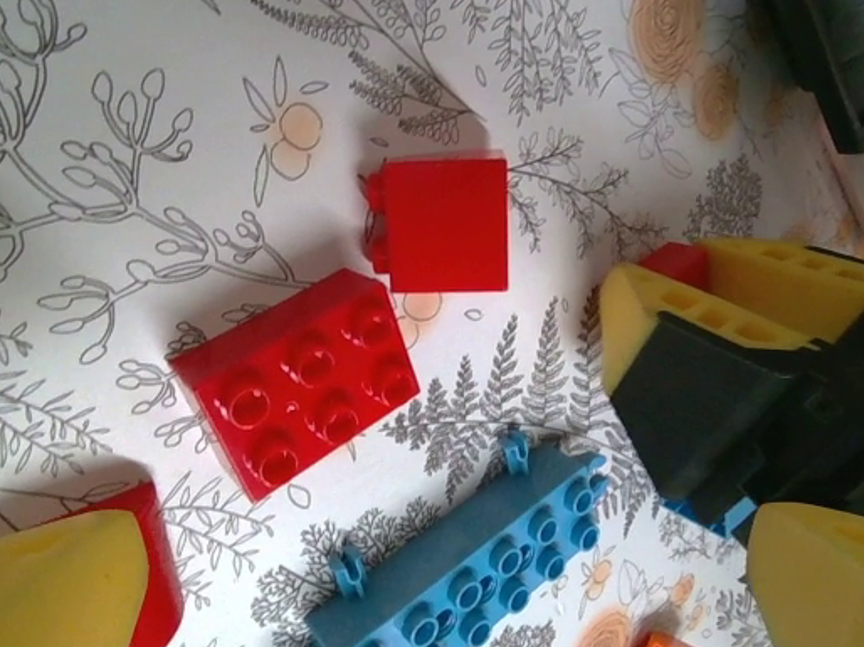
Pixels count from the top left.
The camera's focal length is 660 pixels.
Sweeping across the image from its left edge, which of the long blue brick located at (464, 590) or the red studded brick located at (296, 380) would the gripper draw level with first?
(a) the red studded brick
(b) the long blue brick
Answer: (a)
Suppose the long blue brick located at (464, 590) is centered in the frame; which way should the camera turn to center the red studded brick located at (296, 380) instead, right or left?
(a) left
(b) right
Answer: (a)
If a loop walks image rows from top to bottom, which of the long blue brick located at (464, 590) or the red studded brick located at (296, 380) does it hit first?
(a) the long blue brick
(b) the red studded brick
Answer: (b)
